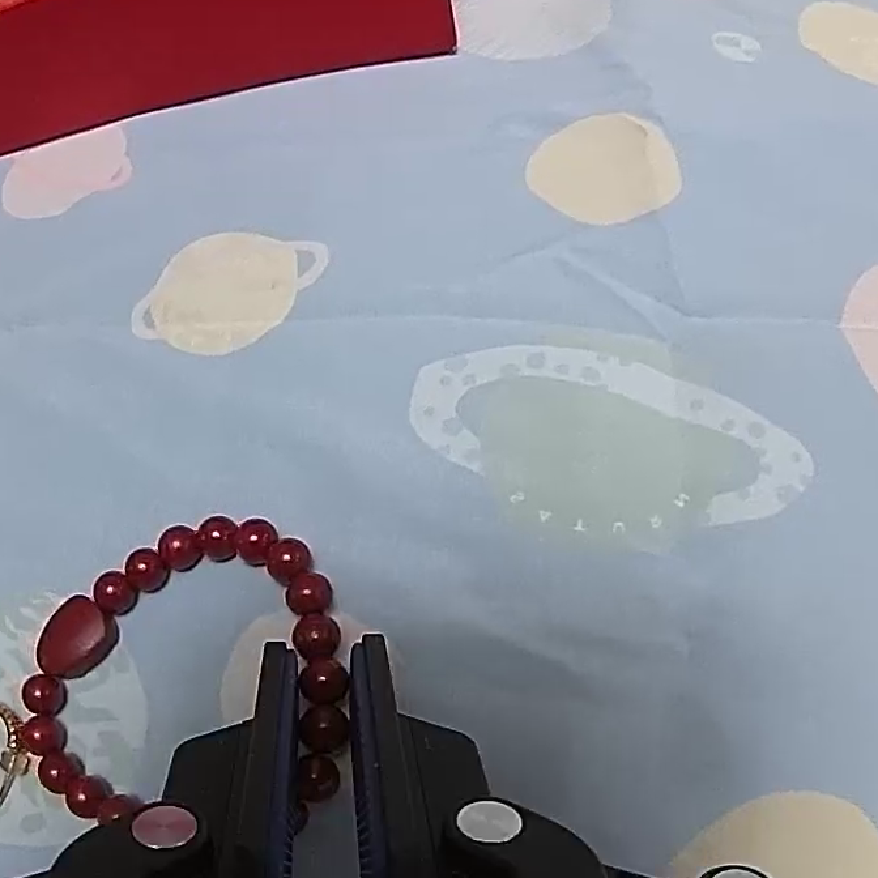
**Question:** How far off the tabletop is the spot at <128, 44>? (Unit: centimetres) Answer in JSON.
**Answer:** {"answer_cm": 2.6}

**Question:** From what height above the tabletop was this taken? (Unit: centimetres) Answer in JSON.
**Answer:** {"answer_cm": 13.1}

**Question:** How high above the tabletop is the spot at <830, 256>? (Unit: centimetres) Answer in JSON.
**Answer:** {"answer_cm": 0.0}

